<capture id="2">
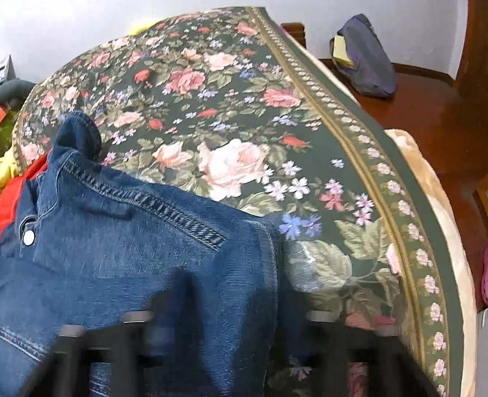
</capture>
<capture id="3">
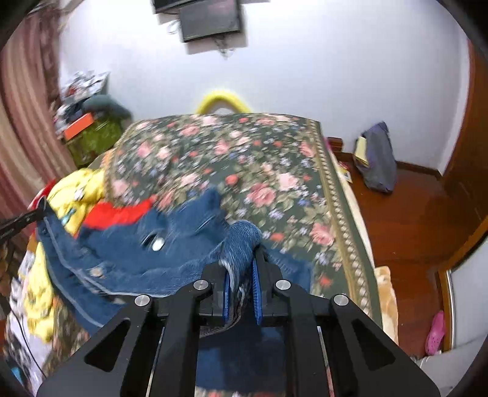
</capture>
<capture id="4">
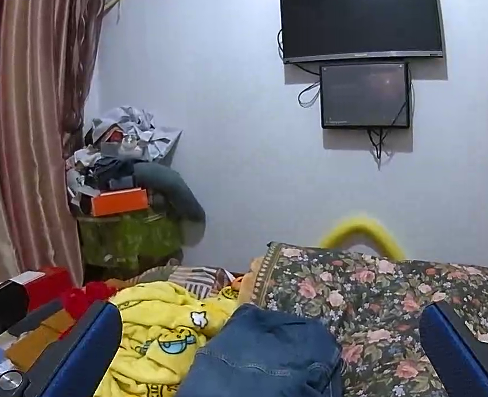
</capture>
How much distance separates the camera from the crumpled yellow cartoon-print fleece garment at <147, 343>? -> 25.6 inches.
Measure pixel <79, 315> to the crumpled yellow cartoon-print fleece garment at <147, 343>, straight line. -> 7.8 inches.
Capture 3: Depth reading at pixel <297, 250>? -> 12.5 inches.
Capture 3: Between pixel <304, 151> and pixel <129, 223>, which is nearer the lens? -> Pixel <129, 223>.
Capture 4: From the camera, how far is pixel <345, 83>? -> 56.0 inches.
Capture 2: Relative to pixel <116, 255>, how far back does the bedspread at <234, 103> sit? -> 5.2 inches.
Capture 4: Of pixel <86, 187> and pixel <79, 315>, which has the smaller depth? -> Pixel <79, 315>.
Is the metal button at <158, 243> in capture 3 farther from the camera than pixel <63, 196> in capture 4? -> No.
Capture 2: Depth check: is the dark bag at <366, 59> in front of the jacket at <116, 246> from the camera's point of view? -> No.
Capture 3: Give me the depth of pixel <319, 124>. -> 24.1 inches.
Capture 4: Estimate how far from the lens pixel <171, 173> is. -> 70.2 inches.
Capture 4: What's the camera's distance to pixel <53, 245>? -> 68.1 inches.
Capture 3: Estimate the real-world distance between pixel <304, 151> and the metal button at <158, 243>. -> 17.6 inches.
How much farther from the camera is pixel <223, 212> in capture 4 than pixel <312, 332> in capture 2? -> 72.6 inches.
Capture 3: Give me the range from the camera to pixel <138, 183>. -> 20.4 inches.
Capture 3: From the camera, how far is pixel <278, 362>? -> 6.2 inches.
